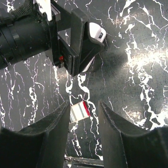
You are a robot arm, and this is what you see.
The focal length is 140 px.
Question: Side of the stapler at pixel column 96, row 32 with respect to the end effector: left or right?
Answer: right

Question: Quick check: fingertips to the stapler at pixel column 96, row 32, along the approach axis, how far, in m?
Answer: 0.166

